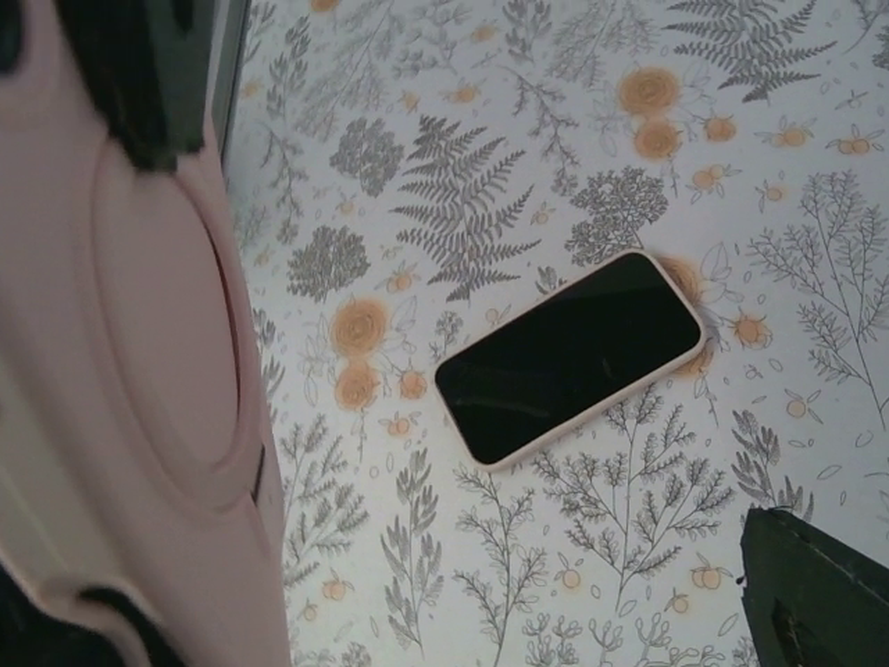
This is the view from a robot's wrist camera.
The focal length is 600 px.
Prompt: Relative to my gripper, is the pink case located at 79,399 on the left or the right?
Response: left

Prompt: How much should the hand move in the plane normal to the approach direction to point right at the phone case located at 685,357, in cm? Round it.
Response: right 10 cm; down 8 cm

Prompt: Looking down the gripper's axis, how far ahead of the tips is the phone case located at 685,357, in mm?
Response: 222 mm

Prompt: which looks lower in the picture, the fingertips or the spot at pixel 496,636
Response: the spot at pixel 496,636

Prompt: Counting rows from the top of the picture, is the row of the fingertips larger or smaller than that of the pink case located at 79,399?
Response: larger

